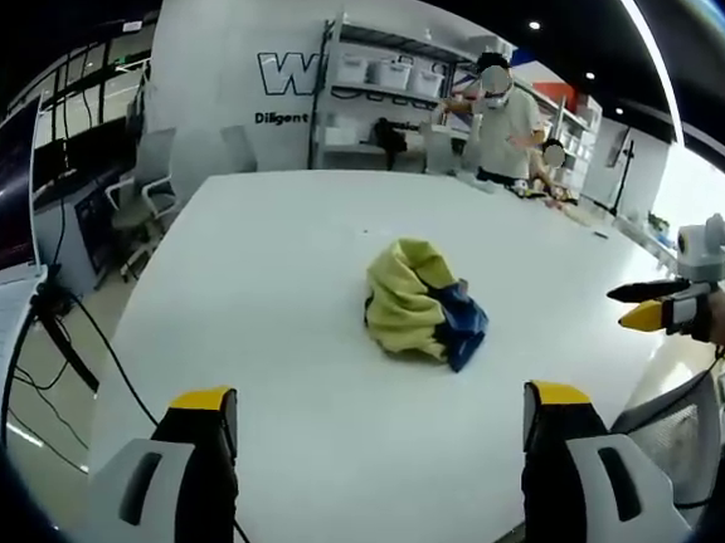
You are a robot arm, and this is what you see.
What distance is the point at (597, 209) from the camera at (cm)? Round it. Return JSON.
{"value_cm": 146}

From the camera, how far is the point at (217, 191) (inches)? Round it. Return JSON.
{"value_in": 30}

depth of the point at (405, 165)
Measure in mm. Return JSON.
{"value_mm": 2348}

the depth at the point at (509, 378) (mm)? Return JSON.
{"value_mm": 293}

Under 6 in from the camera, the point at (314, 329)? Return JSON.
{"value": false}

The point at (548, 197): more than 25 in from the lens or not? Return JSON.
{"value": true}

